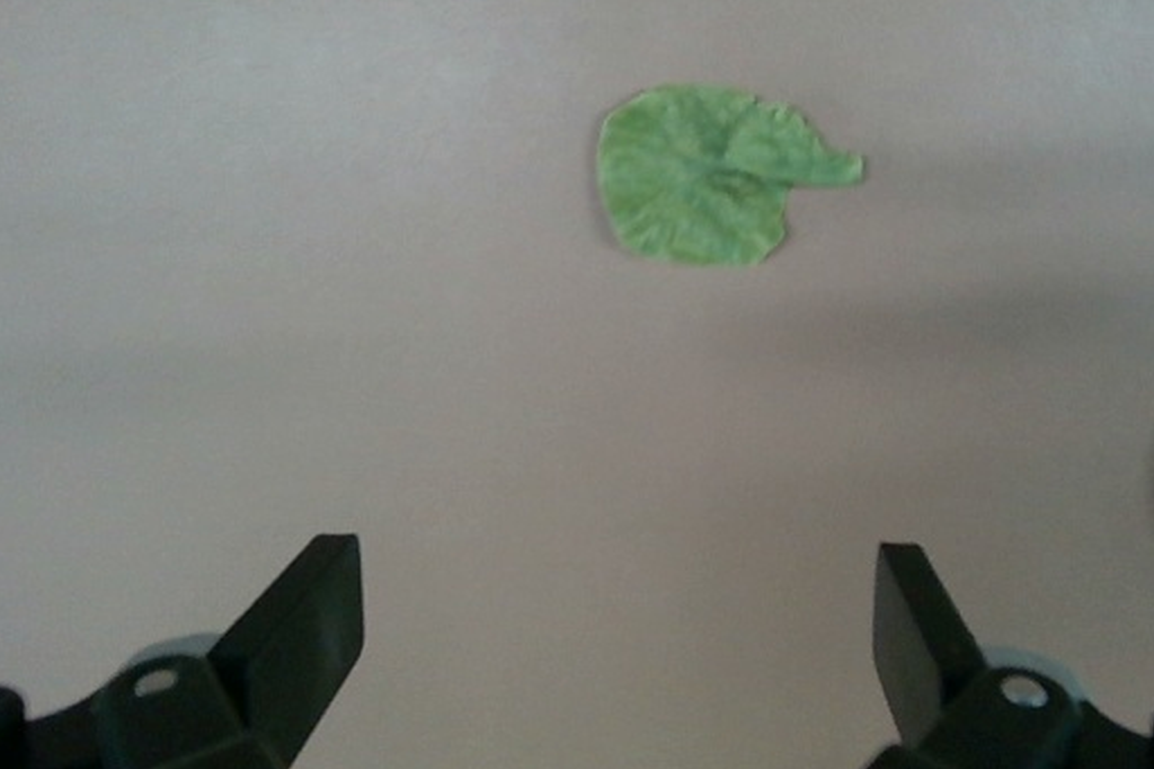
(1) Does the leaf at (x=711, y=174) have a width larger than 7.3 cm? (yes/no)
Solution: Yes.
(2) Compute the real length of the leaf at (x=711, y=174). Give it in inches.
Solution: 5.9 in.
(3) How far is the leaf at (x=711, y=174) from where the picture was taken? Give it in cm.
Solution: 49.5 cm.
